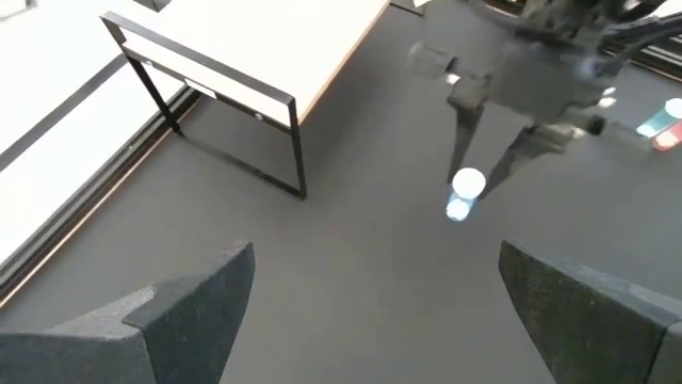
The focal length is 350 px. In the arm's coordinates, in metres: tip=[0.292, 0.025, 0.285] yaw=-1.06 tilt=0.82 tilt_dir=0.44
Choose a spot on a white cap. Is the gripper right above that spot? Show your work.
White cap: pixel (470, 177)
Going straight down, the gripper lands at: (331, 334)
Error right in the image ≈ 0.112 m
Error up in the image ≈ 0.117 m
Image right, in the arm's axes = (cos(yaw), sin(yaw)) = (cos(-1.06), sin(-1.06)) = (0.489, -0.872)
Image up, in the arm's axes = (-sin(yaw), cos(yaw)) = (0.872, 0.489)
Move = error right · image right + error up · image up = 0.112 · (0.489, -0.872) + 0.117 · (0.872, 0.489) = (0.157, -0.040) m
New position = tip + move = (0.292, 0.025) + (0.157, -0.040) = (0.449, -0.015) m
Distance to move = √(0.157² + (-0.040)²) = 0.162 m
Lined up (within 0.02 m)? 0.162 ≥ 0.02, so no
